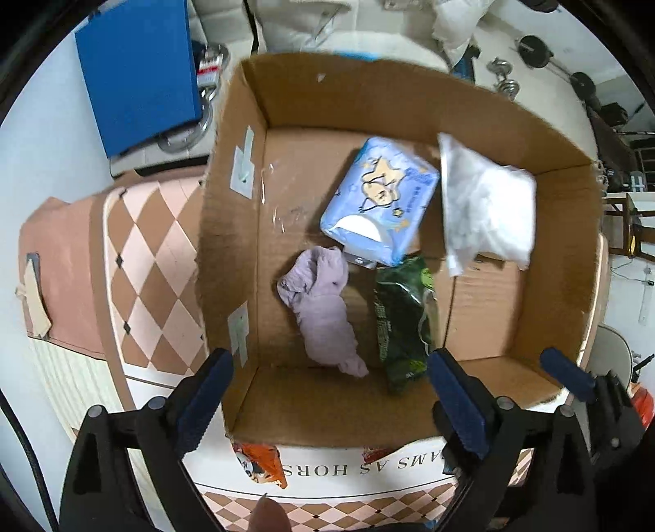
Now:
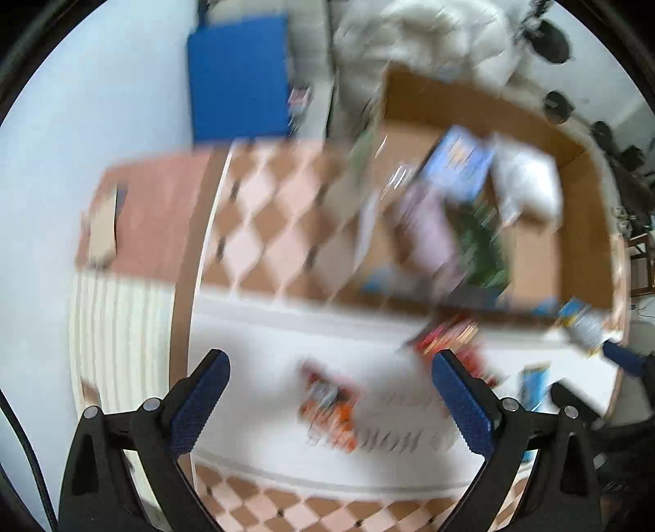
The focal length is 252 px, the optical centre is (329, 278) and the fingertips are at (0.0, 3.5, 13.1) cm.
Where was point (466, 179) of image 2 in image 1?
[390, 226]
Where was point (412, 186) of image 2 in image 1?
[306, 250]
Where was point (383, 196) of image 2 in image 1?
[269, 259]
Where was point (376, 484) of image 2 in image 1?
[319, 496]
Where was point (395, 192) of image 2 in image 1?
[285, 253]
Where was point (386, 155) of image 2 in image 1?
[270, 193]
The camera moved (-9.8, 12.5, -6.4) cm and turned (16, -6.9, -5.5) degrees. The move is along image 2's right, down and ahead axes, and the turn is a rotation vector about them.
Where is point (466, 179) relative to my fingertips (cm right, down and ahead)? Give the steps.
Same point in image 1: (390, 226)
Lens distortion: too large to triangulate
Estimated depth ≈ 24.4 cm
Right of the camera ≈ 15.8 cm
Down from the camera ≈ -11.4 cm
From the fingertips = (right, down, depth) - fingertips = (15.8, -11.4, 24.4) - (0.0, 3.5, 13.1) = (15.8, -14.9, 11.3) cm
Between the fingers? no
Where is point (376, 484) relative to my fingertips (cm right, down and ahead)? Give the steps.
Same point in image 1: (319, 496)
Lens distortion: too large to triangulate
Estimated depth ≈ 24.0 cm
Right of the camera ≈ 6.1 cm
Down from the camera ≈ 26.7 cm
From the fingertips = (right, down, depth) - fingertips = (6.1, 26.7, 24.0) - (0.0, 3.5, 13.1) = (6.1, 23.2, 10.9) cm
Between the fingers? no
